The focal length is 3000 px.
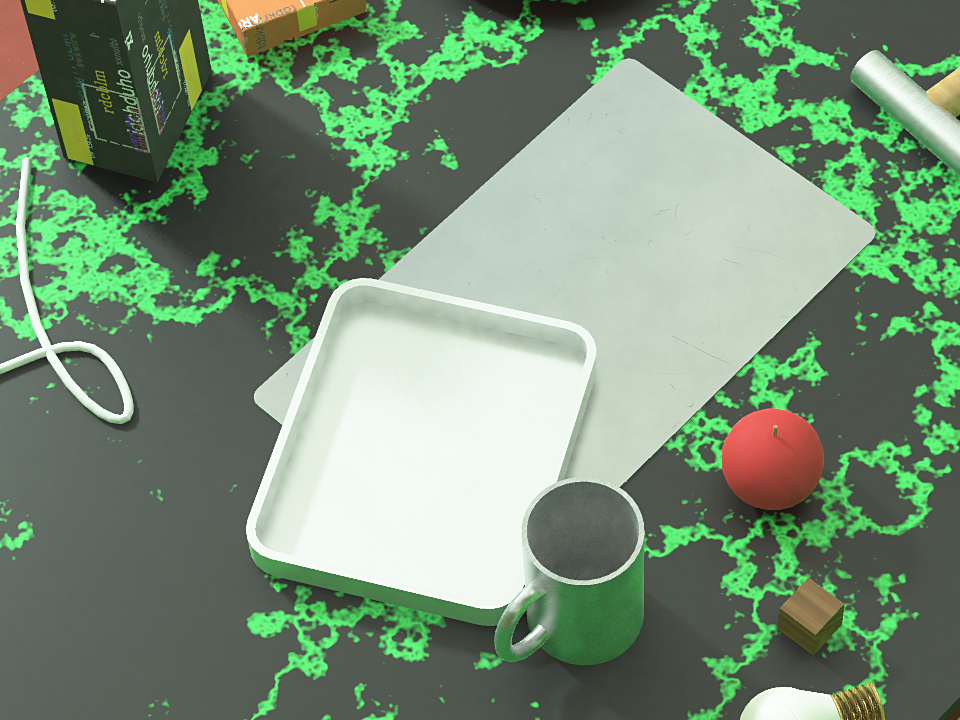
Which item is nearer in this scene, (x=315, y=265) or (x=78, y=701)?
(x=78, y=701)

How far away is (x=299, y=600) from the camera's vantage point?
1797 millimetres

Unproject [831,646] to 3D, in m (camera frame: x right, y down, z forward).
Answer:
(0.207, 0.169, 1.765)

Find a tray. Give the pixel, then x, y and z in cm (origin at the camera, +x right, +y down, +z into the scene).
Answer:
[420, 449], at (-3.7, 5.5, 184.3)

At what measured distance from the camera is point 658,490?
1.83 m

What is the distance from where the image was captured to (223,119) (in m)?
1.99

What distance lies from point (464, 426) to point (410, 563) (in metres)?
0.10

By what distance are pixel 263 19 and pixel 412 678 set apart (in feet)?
1.59

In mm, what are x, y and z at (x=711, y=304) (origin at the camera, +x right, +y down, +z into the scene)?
(146, -35, 1893)

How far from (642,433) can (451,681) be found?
0.20 metres

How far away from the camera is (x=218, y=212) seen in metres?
1.95

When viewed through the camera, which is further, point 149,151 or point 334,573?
point 149,151

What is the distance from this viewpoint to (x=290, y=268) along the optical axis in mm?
1923

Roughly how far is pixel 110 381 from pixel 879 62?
1.770 ft

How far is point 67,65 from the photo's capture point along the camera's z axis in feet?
6.17

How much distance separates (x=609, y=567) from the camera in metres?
1.79

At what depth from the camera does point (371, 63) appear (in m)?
2.01
